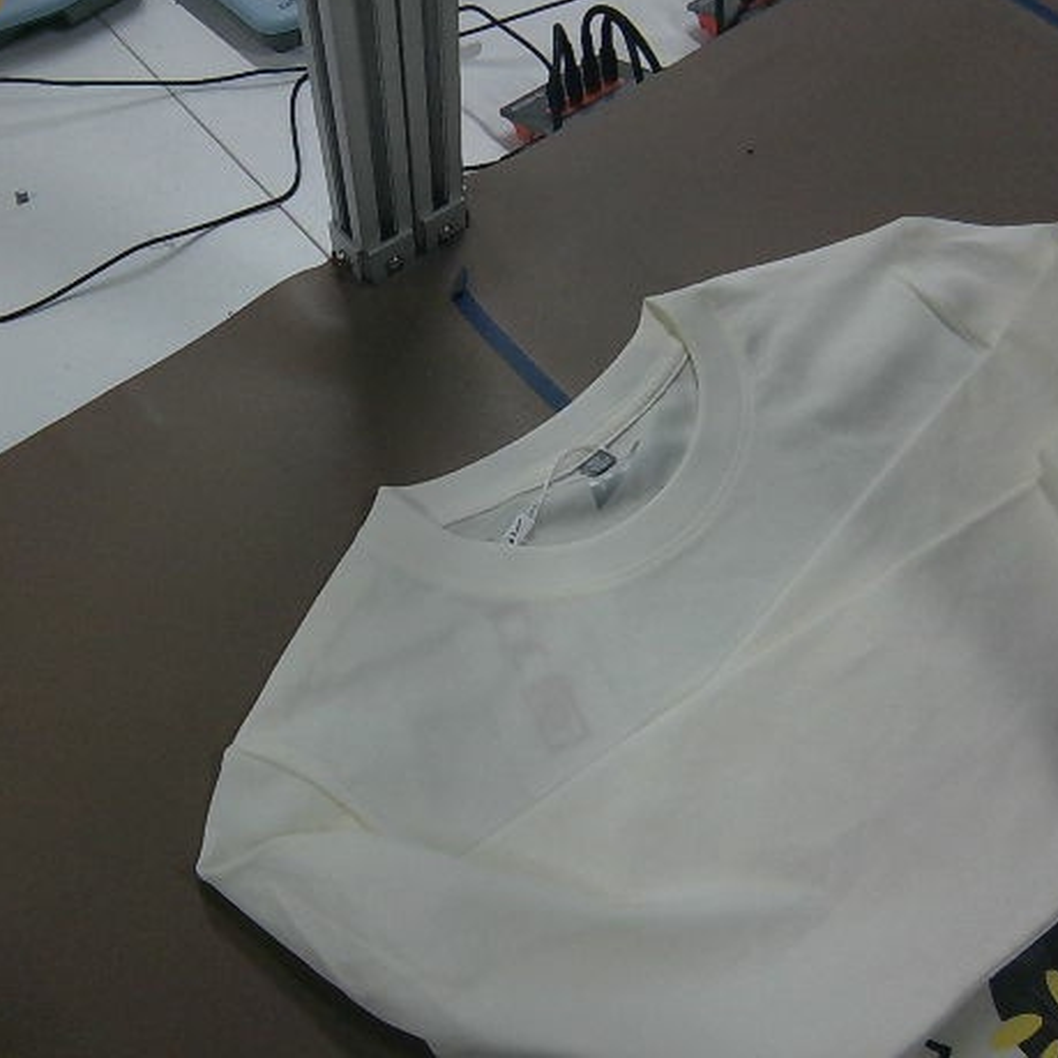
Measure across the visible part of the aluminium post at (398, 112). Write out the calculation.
Real size ≈ 6.7 cm
Endpoints: (316, 117), (459, 110)
Size in the image = √((459 - 316)² + (117 - 110)²) = 143 px
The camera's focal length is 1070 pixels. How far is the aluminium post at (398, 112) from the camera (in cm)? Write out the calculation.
Depth = focal length × real size / size in the image = 1070 × 6.7 / 143 = 50.1 cm
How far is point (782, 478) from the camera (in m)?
0.479
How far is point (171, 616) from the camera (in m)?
0.461
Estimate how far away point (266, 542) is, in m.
0.475
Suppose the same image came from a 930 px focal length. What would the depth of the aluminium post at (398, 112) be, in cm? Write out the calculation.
Depth = focal length × real size / size in the image = 930 × 6.7 / 143 = 43.6 cm
